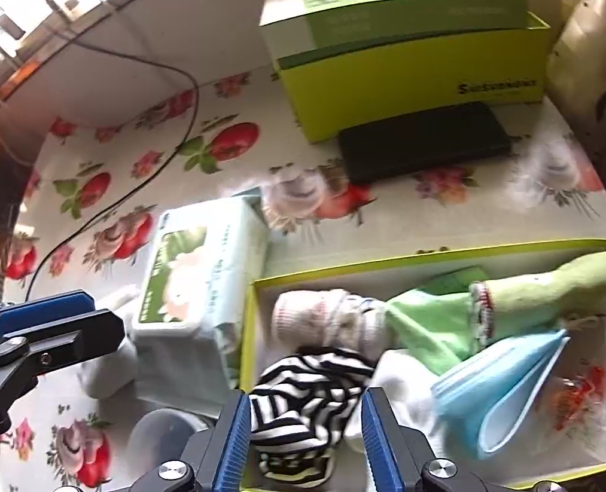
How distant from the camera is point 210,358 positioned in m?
0.23

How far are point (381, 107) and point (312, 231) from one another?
15.0cm

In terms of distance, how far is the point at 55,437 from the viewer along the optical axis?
11.80 inches

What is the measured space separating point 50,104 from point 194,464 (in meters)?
0.68

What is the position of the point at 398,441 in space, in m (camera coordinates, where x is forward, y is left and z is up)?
(0.083, -0.025, -0.050)

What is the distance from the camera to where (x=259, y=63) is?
0.50 metres

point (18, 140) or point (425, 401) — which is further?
point (18, 140)

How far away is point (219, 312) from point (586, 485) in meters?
0.28

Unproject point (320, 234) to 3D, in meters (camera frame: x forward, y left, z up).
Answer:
(0.320, -0.015, 0.011)

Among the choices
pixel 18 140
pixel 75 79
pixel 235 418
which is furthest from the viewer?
pixel 18 140

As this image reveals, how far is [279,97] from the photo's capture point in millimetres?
460

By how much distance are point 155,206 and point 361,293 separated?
0.936 feet

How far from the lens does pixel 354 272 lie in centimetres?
25.5

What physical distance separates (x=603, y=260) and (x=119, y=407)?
0.41m

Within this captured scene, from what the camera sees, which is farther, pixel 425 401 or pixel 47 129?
pixel 47 129

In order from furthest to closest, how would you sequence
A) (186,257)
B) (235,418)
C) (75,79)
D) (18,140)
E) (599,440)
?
(18,140)
(75,79)
(186,257)
(599,440)
(235,418)

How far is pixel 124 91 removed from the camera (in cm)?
51.8

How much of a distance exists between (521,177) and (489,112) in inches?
3.31

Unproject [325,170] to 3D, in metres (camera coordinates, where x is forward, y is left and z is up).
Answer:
(0.360, -0.022, 0.076)

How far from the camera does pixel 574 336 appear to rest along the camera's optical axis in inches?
7.89

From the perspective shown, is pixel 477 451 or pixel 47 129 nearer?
pixel 477 451

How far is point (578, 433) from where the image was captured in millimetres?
164

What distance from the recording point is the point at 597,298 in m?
0.17
